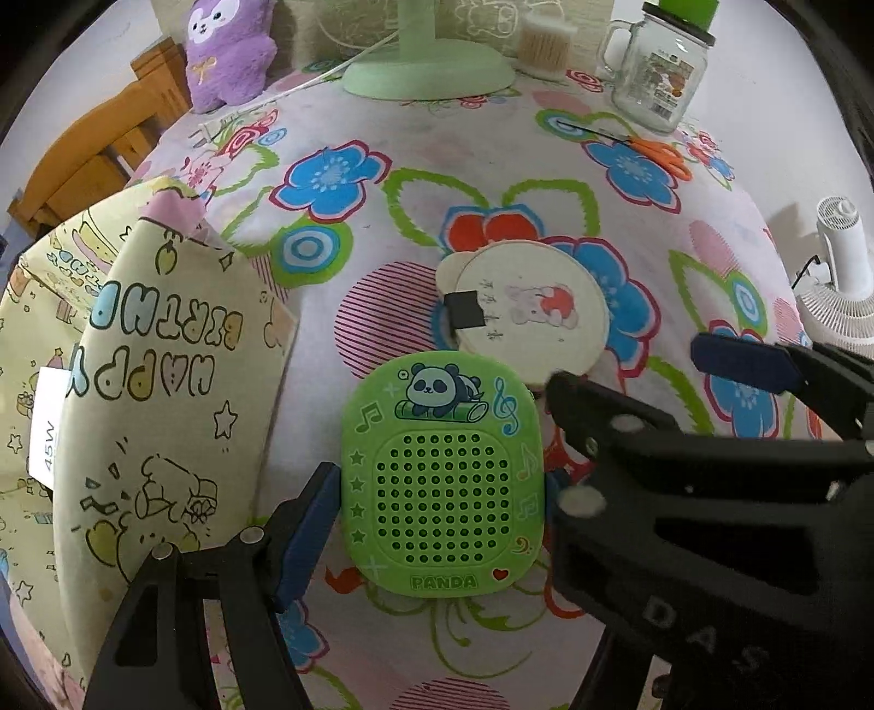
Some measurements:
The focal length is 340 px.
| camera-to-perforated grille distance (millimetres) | 112 |
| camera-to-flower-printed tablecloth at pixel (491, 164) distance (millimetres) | 180 |
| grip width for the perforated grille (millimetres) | 47 |
